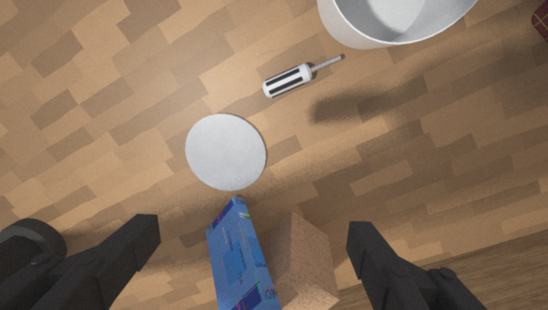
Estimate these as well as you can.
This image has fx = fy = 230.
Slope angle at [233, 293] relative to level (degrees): 58 degrees
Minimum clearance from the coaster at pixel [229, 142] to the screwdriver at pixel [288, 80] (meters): 0.040 m
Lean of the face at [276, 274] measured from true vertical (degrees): 0 degrees
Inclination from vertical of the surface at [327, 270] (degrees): 0 degrees
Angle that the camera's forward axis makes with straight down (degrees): 21 degrees
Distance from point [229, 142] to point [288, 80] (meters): 0.103 m
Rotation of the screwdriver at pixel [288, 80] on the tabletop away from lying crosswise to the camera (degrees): 24 degrees
